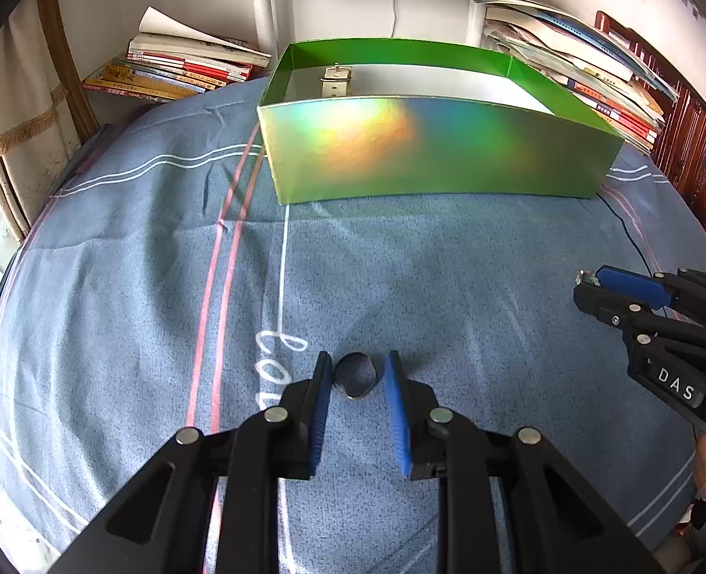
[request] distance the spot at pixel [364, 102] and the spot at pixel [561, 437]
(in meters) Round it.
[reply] Straight line: 0.20 m.
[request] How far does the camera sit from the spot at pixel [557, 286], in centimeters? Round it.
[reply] The spot at pixel [557, 286] sits about 15 cm away.
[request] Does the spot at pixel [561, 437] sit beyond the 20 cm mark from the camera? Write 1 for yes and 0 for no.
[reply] 0
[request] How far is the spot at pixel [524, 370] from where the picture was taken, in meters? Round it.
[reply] It's roughly 0.13 m from the lens.
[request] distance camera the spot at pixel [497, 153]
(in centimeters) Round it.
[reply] 16 cm, roughly.
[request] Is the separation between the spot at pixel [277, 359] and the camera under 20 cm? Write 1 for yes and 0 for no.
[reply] 1
